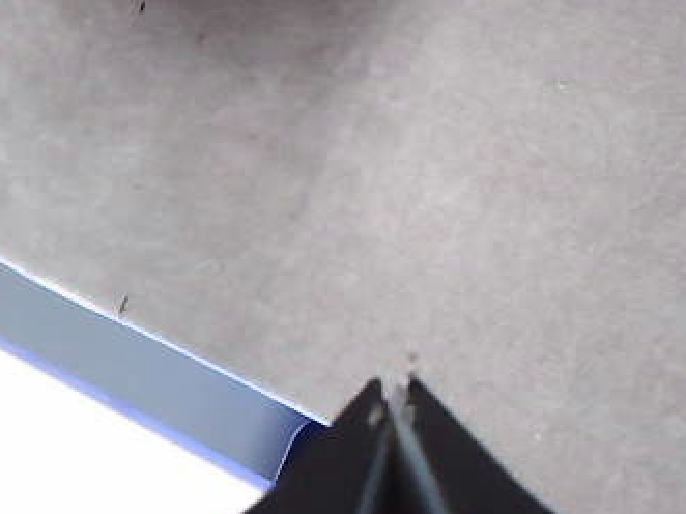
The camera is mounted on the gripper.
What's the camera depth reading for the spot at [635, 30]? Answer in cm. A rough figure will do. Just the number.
39
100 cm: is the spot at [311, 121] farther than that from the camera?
no
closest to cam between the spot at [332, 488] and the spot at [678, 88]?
spot at [332, 488]
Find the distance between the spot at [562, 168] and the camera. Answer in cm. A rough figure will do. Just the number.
39
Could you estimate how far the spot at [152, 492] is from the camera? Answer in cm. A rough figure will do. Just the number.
46
